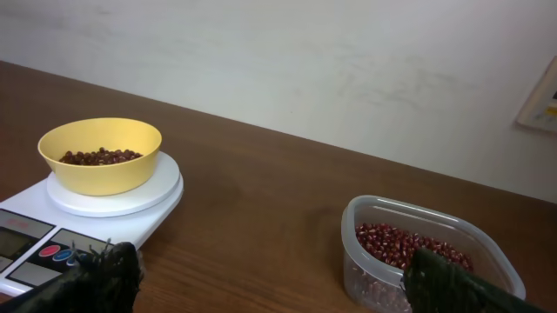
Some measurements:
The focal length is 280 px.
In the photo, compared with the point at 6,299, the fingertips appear higher.
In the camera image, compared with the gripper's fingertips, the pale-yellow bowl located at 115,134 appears higher.
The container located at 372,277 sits 9.7 inches from the camera.
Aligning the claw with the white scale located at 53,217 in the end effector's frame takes 9.0 inches left and 4.1 inches down.
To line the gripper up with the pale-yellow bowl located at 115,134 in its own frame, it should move 8.3 inches left and 2.2 inches down.
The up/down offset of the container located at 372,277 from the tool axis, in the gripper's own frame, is 5.0 inches down.
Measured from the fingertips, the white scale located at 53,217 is 11.7 inches away.
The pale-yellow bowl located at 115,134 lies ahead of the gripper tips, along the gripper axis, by 10.7 inches.
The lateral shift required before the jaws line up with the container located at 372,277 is 3.3 inches right.
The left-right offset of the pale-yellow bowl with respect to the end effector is 8.3 inches left.
